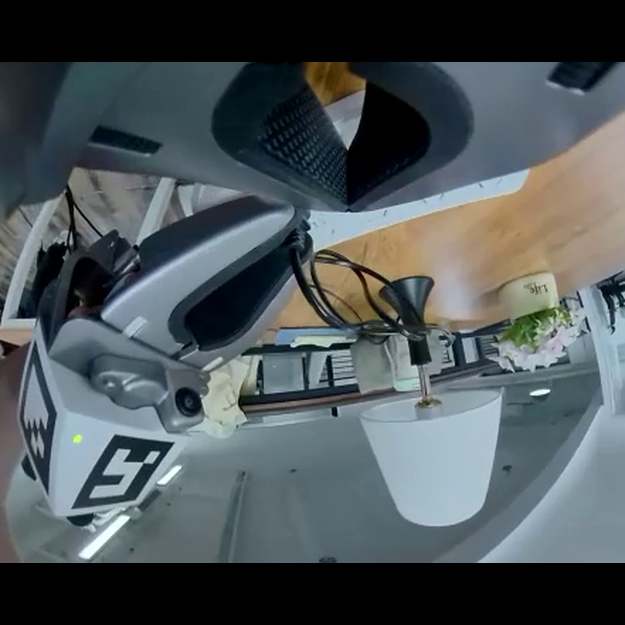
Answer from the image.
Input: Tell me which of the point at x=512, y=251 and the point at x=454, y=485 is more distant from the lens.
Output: The point at x=512, y=251.
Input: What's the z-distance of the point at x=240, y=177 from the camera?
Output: 6.9 centimetres.
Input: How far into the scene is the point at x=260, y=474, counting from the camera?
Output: 386.8 centimetres.
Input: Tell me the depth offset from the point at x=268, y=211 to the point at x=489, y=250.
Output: 13.3 centimetres.
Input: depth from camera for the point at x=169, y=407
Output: 10.1 centimetres.
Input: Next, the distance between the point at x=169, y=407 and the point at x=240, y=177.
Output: 11.5 centimetres.
